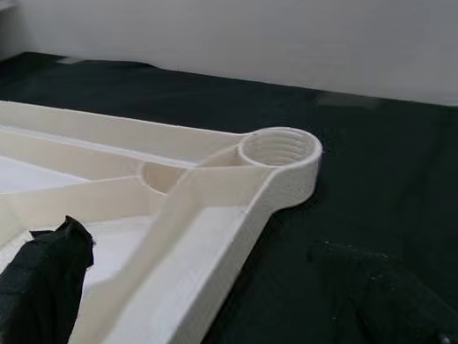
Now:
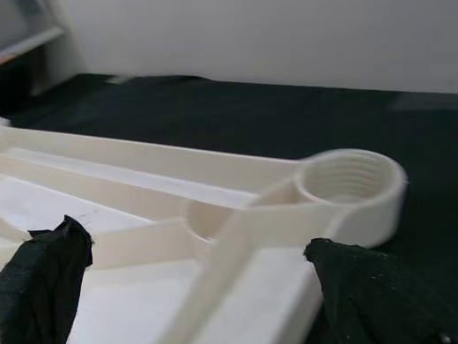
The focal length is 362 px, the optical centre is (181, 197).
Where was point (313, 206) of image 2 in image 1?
[251, 168]
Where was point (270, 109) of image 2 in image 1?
[216, 97]
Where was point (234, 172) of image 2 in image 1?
[184, 142]
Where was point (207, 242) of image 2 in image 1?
[162, 194]
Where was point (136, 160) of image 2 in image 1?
[91, 129]
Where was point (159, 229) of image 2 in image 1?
[117, 184]
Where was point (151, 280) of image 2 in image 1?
[109, 228]
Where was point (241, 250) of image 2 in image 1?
[190, 201]
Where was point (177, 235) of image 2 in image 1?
[133, 190]
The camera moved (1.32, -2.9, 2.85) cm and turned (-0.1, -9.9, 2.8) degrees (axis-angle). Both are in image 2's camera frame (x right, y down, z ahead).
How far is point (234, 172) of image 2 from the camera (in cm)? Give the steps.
Same point in image 1: (184, 142)
Lens distortion: small
Without the rotation = (184, 142) rotated by (0.1, 9.9, -2.8) degrees = (244, 139)
Shift in y = 139 - 172 = -33 px
Pixels from centre = 139 - 197 = -58 px
Depth = (focal length * move down - pixels from centre * move ahead) / shift = (362 * (-2.9) - (-58) * 2.85) / (-33) = (-1049.8 - (-165.3)) / (-33) = -884.5 / (-33) = 26.8 cm
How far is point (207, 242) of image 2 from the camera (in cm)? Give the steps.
Same point in image 1: (162, 194)
Lens distortion: small
Without the rotation = (162, 194) rotated by (0.1, 9.9, -2.8) degrees = (225, 193)
Shift in y = 193 - 242 = -49 px
Pixels from centre = 193 - 197 = -4 px
Depth = (focal length * move down - pixels from centre * move ahead) / shift = (362 * (-2.9) - (-4) * 2.85) / (-49) = (-1049.8 - (-11.4)) / (-49) = -1038.4 / (-49) = 21.2 cm
